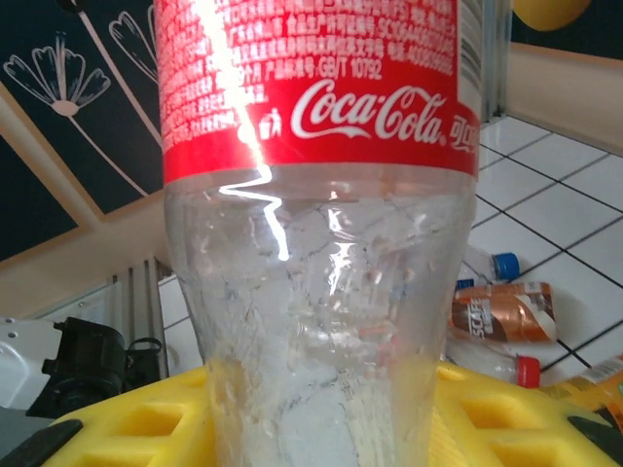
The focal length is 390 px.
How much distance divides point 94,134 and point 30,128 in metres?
0.08

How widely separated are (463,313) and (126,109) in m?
0.52

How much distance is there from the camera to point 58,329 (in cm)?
35.7

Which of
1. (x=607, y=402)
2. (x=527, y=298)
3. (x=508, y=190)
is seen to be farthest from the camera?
(x=508, y=190)

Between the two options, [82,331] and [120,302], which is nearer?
[82,331]

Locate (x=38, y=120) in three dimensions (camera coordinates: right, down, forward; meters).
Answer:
(-0.367, -0.158, 0.513)

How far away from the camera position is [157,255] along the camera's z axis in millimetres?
682

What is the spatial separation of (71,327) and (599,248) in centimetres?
58.1

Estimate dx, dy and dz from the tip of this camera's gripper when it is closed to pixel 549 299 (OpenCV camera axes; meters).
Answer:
(0.218, 0.023, 0.259)

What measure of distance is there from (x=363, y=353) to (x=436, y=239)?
21mm

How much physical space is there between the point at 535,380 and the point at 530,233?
23.4 centimetres

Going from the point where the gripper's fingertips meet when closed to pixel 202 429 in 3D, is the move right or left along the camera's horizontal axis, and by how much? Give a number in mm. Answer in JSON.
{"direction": "left", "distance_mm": 19}

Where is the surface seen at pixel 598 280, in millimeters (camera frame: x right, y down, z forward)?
(317, 48, 420)

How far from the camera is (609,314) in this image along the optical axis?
38.9cm

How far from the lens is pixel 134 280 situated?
64.7 cm

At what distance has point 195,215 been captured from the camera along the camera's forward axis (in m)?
0.06

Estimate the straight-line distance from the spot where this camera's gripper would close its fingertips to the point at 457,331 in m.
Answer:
0.33

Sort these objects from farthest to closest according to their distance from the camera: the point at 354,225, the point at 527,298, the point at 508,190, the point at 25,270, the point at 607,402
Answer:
the point at 25,270 > the point at 508,190 > the point at 527,298 > the point at 607,402 > the point at 354,225

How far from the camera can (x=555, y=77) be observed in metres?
0.64

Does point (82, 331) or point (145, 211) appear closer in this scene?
point (82, 331)

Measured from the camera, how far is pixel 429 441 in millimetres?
61

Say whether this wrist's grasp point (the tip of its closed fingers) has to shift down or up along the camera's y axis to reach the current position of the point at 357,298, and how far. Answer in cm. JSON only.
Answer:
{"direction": "up", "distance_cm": 2.6}

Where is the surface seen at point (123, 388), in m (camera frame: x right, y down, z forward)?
(-0.184, 0.148, 0.372)

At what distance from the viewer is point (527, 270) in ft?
1.49

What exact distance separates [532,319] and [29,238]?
2.245 feet

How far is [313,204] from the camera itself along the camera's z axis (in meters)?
0.06

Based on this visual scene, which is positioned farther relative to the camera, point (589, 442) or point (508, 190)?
point (508, 190)
